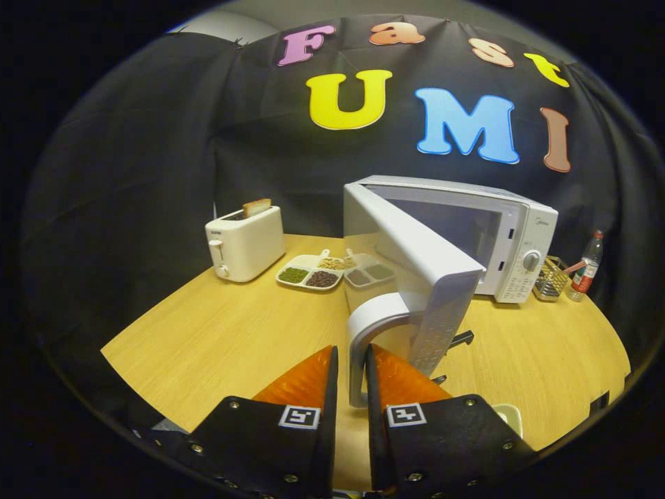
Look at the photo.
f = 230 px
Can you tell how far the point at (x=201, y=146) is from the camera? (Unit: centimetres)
72.2
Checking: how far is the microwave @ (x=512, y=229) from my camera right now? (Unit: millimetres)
320
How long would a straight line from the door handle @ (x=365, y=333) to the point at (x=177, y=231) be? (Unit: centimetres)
87.7
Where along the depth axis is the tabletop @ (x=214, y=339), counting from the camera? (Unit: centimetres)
33.0
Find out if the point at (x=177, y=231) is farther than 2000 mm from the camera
no
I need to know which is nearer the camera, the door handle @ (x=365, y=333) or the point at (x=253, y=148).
door handle @ (x=365, y=333)
